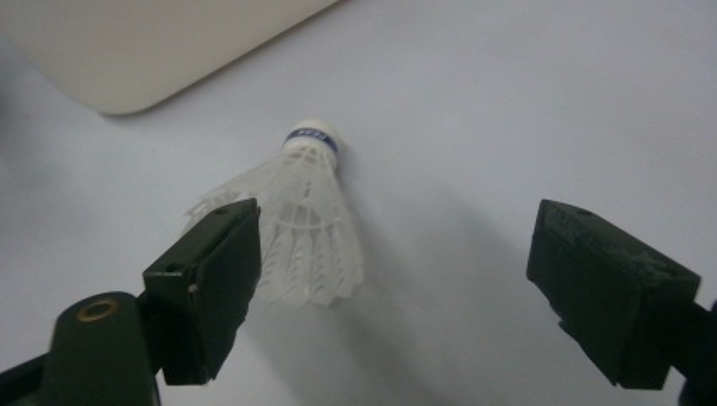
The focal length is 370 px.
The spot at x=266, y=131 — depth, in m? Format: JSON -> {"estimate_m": 0.197}
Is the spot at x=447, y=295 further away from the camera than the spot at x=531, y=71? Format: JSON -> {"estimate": false}
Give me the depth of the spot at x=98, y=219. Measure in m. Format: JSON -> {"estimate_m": 0.173}
